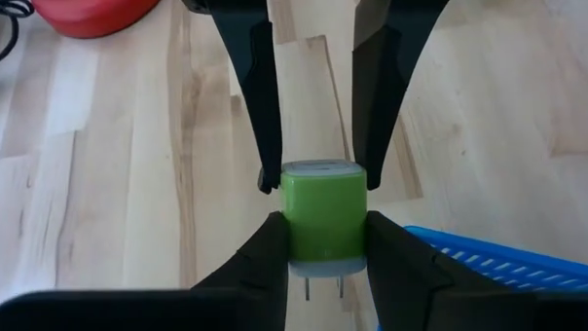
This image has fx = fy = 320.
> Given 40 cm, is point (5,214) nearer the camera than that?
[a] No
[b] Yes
[b] Yes
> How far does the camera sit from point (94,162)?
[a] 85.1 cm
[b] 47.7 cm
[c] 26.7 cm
[c] 26.7 cm
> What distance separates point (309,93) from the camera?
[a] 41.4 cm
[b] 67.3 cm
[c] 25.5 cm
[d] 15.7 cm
[c] 25.5 cm
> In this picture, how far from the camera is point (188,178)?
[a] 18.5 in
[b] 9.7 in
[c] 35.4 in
[b] 9.7 in
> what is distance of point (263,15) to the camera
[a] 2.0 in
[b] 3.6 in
[b] 3.6 in
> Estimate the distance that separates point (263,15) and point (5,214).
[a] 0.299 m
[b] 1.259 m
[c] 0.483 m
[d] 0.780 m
[a] 0.299 m
